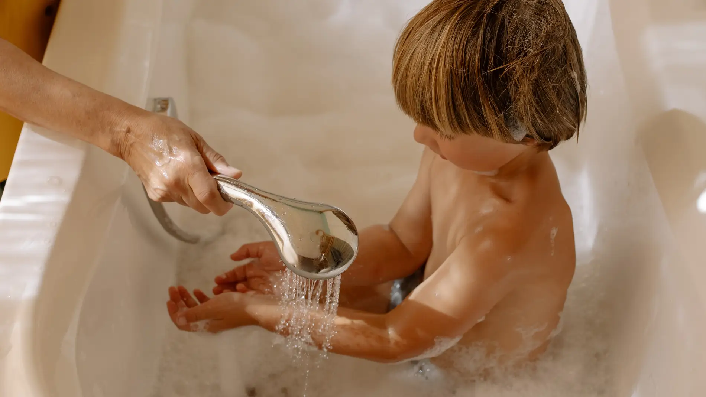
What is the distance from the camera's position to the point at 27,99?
0.75m

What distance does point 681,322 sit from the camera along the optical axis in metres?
0.71

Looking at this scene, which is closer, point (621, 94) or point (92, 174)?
point (92, 174)

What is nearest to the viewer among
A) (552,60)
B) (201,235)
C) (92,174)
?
(552,60)

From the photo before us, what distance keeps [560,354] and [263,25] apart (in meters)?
1.04

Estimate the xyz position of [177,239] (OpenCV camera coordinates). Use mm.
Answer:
(-313, 73, 1066)

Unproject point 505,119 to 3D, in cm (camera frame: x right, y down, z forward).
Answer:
(17, -9, 67)

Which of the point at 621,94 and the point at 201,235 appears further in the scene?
the point at 201,235

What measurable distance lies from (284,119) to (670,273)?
907 mm

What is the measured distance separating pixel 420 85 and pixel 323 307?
359 mm

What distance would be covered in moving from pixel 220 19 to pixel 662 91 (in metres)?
1.01

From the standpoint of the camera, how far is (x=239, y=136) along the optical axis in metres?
1.35

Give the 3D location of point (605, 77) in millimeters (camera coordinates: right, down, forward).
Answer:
(432, -207, 1022)

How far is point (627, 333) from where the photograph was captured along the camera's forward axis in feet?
2.79

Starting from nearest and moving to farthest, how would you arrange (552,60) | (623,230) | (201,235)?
(552,60) → (623,230) → (201,235)

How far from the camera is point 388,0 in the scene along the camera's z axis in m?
1.51

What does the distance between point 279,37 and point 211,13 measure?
17 cm

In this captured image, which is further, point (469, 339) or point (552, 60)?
point (469, 339)

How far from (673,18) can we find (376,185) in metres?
0.64

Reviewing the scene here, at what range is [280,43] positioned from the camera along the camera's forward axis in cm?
149

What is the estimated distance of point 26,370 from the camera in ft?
2.00

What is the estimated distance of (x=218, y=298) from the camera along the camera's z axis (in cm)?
91

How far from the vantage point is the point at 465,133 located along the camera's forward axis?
70 cm
